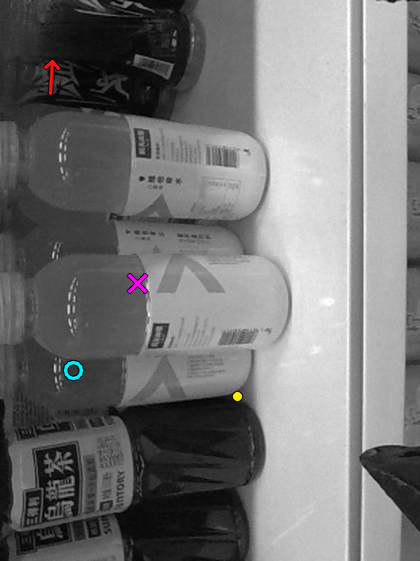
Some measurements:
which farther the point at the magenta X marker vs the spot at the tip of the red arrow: The spot at the tip of the red arrow
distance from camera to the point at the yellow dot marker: 42.2 cm
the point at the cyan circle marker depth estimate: 34.6 cm
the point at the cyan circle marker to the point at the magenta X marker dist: 7.6 cm
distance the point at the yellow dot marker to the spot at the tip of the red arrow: 32.9 cm
